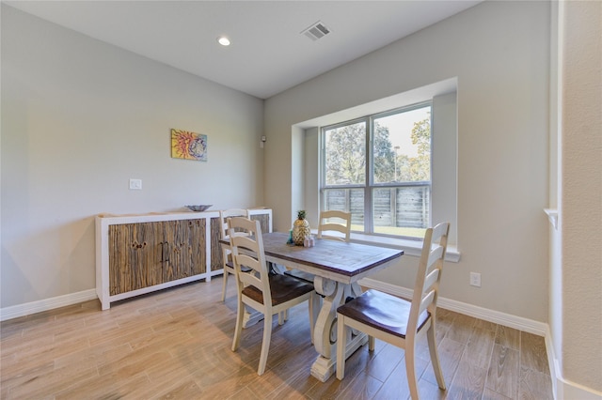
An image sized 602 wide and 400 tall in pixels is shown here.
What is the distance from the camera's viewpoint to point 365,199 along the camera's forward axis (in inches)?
134

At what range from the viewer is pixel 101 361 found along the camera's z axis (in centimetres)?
161

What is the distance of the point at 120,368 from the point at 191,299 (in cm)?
105

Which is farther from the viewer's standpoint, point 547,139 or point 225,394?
point 547,139

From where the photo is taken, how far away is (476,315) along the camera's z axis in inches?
84.8

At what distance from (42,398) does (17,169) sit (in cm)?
203

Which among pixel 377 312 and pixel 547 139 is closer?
pixel 377 312

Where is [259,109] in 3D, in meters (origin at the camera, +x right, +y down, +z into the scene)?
(-0.74, -1.61, 4.23)

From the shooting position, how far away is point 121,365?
1.58 meters

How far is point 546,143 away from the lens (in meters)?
1.85

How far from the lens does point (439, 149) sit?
2.64m

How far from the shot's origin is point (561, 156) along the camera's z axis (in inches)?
41.2

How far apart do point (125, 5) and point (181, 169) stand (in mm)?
1754

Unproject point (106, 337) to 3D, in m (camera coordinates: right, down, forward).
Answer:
(-1.55, 1.10, 1.90)

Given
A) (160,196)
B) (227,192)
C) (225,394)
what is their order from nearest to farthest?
1. (225,394)
2. (160,196)
3. (227,192)

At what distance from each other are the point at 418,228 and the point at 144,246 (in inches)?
124

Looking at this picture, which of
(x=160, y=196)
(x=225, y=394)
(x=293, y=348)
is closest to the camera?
(x=225, y=394)

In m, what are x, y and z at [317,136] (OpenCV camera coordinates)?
(0.27, -1.05, 3.95)

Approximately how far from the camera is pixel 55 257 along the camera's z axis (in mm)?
2404

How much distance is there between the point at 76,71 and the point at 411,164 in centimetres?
386

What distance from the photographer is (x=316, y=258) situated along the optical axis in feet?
5.08

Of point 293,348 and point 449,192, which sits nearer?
point 293,348

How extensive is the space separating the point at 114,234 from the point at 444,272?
3325 millimetres
